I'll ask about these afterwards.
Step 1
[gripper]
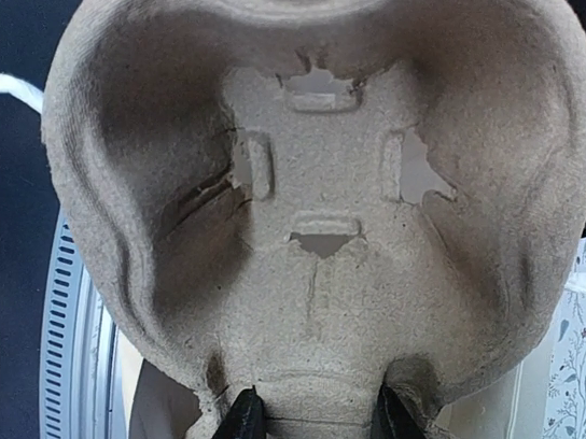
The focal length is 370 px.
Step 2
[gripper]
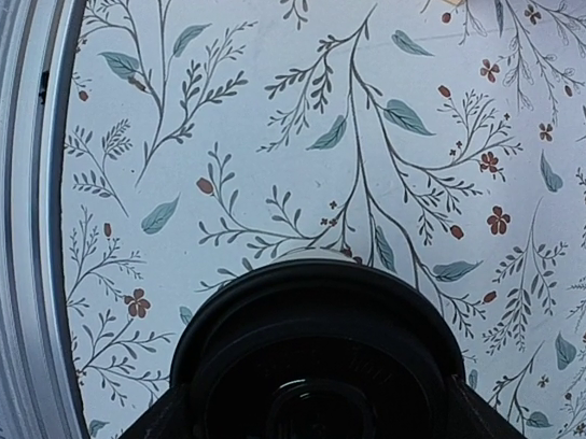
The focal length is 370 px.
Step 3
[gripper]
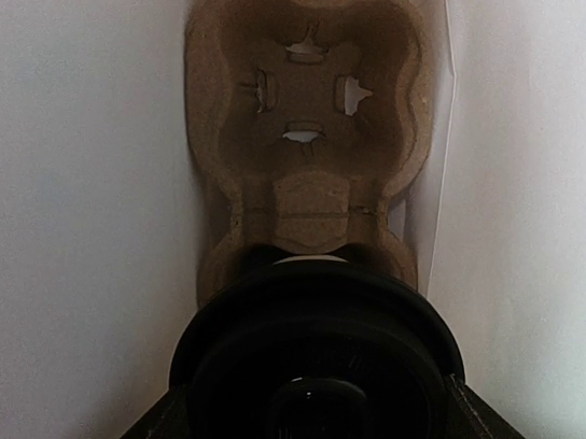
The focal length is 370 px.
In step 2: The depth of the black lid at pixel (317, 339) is 81 millimetres.
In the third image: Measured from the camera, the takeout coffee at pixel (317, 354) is 78 millimetres away.
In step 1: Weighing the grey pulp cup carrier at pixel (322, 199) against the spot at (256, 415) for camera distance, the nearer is the spot at (256, 415).
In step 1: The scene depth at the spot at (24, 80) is 324 millimetres.
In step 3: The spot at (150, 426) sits 72 millimetres from the camera.
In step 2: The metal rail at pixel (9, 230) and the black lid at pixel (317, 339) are 248 millimetres apart.
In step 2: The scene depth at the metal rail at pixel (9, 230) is 211 millimetres.
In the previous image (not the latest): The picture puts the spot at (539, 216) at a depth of 196 millimetres.
